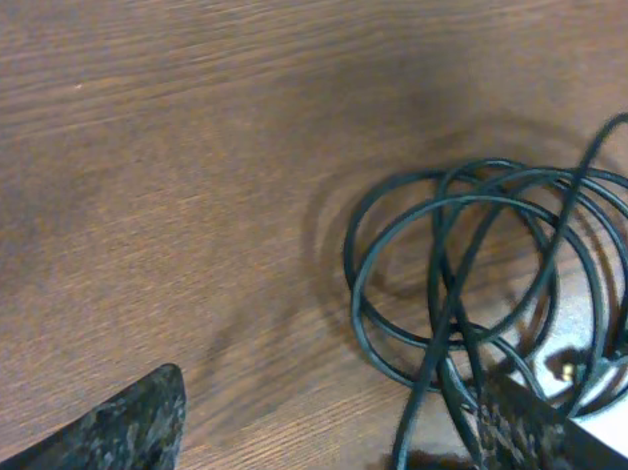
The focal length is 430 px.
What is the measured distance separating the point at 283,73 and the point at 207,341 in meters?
0.155

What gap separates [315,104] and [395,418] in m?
0.182

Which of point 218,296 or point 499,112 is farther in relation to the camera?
point 499,112

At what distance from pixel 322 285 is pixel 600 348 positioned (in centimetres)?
16.9

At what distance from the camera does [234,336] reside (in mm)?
223

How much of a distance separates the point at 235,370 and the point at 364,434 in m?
0.076

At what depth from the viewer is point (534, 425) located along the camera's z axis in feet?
0.241

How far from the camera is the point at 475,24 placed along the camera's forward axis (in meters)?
0.284

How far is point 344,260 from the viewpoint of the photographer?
0.782 feet

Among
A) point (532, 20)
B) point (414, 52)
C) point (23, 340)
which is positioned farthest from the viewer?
point (532, 20)

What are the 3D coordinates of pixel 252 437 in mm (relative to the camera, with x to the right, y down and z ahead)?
(-30, 101, 216)

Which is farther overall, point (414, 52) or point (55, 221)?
point (414, 52)

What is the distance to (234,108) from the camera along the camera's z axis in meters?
0.245

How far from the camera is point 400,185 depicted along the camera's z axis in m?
0.253

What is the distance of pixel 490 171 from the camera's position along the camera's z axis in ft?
0.870

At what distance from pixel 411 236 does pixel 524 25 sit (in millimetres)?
176

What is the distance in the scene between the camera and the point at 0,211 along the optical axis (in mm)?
216

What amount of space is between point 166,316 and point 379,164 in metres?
0.143

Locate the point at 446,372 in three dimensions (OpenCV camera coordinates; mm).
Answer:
(68, 71, 218)

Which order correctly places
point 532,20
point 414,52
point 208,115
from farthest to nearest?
point 532,20 > point 414,52 > point 208,115

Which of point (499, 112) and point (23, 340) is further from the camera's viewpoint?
point (499, 112)

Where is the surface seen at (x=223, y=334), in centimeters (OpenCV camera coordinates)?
(-4.6, 5.1, 22.2)

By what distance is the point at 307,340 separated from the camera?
0.751 ft
